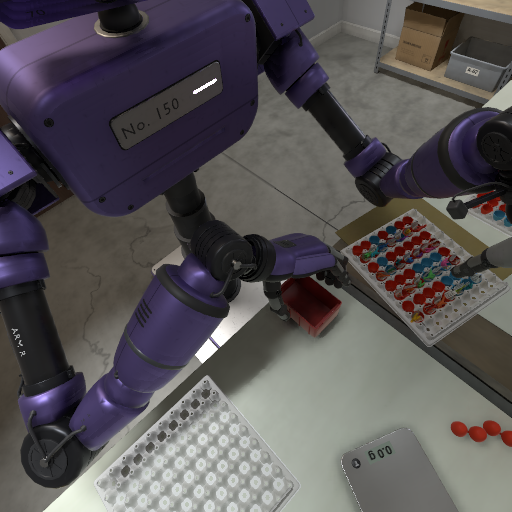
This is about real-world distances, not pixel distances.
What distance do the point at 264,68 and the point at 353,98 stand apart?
83.20 inches

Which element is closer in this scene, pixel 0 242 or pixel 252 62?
pixel 0 242

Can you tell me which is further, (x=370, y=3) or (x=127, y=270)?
(x=370, y=3)

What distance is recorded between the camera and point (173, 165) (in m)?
0.775

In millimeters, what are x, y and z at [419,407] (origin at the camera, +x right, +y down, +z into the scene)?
(367, 340, 739)

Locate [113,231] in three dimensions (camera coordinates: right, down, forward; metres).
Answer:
(-0.935, -0.161, 2.161)

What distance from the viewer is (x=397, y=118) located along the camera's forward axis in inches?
98.09

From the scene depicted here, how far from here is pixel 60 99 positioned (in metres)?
0.520

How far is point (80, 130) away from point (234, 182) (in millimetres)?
1757

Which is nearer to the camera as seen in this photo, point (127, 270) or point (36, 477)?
point (36, 477)

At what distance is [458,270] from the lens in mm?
682

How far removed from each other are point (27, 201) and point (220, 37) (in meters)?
0.495

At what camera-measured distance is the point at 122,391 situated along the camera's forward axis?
1.824 feet

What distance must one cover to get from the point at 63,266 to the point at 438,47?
10.039 feet

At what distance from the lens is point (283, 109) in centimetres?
270.5

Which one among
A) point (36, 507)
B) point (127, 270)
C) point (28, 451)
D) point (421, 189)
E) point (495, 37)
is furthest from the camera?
point (495, 37)

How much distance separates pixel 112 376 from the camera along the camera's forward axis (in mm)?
568

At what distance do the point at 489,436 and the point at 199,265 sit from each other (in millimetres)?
708

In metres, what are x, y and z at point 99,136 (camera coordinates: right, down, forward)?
(-0.285, -0.218, 0.601)

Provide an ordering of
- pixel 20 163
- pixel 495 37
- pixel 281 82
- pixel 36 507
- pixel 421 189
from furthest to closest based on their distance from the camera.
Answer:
pixel 495 37 → pixel 36 507 → pixel 281 82 → pixel 421 189 → pixel 20 163

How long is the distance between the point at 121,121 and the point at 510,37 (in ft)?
10.072

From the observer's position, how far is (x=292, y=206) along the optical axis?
211.9 cm

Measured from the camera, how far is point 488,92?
2391 millimetres
